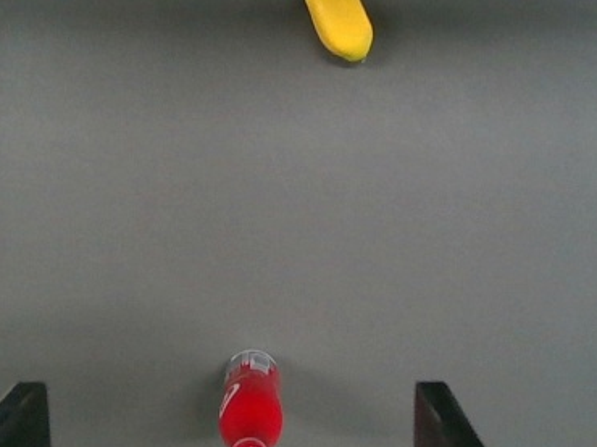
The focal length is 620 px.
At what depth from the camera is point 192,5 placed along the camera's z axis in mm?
575

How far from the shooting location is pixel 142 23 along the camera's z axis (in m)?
0.574

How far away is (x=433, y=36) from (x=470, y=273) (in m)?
0.234

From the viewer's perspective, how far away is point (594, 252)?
0.631m

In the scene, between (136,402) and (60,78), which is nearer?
(60,78)

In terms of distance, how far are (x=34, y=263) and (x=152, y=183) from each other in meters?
0.139

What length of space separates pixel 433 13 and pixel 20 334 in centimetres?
50.7

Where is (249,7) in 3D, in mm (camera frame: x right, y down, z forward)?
(-48, -207, 580)

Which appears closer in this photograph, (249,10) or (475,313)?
(249,10)

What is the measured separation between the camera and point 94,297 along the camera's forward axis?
599mm

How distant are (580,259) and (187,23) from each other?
447mm

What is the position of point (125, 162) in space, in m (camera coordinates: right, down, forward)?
(-0.167, -0.059, 0.587)

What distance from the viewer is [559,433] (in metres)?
0.649

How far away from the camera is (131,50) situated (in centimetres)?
57.6

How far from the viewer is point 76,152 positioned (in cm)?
58.2

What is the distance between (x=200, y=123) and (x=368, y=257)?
208 mm

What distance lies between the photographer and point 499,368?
2.089 ft

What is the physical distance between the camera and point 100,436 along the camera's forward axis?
2.015 ft

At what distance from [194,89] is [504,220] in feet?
1.073

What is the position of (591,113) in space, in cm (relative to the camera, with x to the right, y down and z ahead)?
(28.6, -10.8, 61.6)

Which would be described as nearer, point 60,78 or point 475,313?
point 60,78
